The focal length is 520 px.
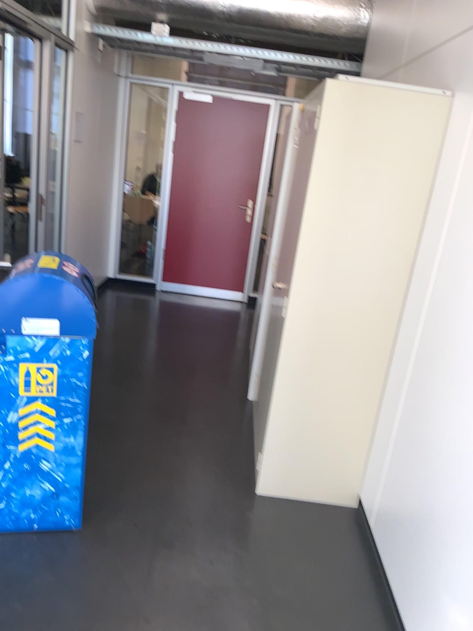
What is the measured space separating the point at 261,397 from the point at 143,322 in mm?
1962

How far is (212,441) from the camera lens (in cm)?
298

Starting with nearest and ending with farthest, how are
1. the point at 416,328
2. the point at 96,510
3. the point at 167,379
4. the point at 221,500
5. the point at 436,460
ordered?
the point at 436,460 → the point at 416,328 → the point at 96,510 → the point at 221,500 → the point at 167,379

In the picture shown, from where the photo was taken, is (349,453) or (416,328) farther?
(349,453)

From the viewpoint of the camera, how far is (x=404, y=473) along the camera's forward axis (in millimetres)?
2008

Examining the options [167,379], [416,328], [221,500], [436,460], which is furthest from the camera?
[167,379]

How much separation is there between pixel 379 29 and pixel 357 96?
1.64 m

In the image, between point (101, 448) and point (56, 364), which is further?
point (101, 448)

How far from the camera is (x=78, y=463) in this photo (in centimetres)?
210

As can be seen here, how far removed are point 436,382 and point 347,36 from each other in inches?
124

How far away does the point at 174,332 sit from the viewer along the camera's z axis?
4621mm

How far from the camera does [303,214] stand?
87.0 inches

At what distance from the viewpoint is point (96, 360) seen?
382 centimetres

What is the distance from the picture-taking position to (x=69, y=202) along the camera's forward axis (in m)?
4.26

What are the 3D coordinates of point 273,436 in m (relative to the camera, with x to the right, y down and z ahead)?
(0.17, 0.58, 2.50)

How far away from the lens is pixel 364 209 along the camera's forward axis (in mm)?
2197

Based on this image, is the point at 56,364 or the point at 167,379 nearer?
the point at 56,364

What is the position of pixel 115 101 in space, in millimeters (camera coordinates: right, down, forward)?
(-1101, -1922, 4746)

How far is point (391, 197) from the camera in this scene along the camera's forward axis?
218cm

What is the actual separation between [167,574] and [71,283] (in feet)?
3.82

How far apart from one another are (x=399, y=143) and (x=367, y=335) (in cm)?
82

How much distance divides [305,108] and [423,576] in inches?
76.1

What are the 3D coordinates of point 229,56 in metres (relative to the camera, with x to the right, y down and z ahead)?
(-0.07, -2.02, 4.14)
